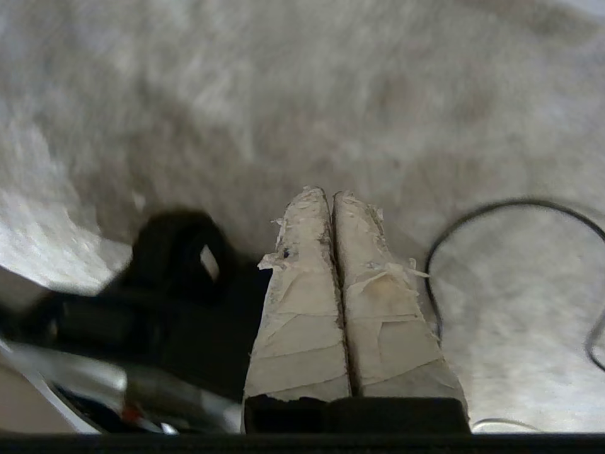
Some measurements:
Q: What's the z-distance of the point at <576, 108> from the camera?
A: 13 inches
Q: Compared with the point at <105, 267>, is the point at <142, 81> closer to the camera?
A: yep
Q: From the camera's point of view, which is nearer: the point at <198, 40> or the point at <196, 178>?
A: the point at <198, 40>
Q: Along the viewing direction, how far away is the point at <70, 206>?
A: 25 inches
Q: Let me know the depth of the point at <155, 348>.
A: 15 inches
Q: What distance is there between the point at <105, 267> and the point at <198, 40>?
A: 20 inches
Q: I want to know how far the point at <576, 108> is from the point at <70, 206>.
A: 27 inches
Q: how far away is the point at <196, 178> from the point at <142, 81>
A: 5 inches
